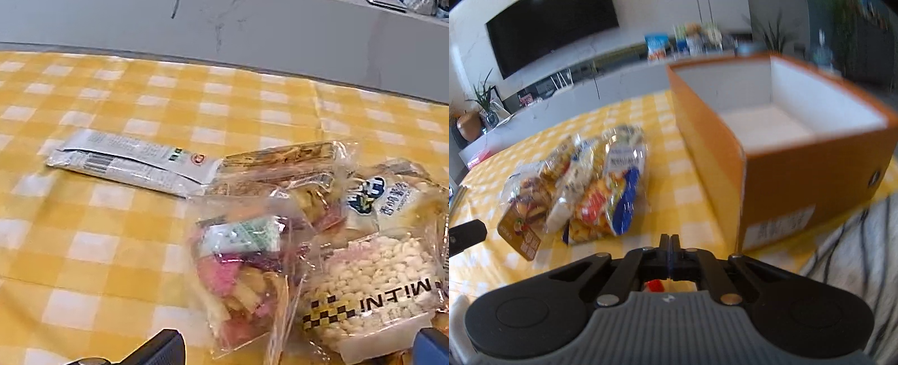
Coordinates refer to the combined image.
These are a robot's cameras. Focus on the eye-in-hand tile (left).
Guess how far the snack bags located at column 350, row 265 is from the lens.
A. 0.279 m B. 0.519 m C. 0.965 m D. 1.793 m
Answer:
A. 0.279 m
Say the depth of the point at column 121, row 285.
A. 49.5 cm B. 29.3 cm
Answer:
B. 29.3 cm
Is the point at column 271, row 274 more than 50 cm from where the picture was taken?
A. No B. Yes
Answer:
A. No
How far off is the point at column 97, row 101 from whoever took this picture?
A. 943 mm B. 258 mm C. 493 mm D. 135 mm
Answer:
C. 493 mm
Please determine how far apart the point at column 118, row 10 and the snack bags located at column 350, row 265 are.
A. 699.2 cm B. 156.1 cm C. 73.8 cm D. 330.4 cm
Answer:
B. 156.1 cm
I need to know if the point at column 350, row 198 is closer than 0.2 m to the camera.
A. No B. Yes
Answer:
A. No
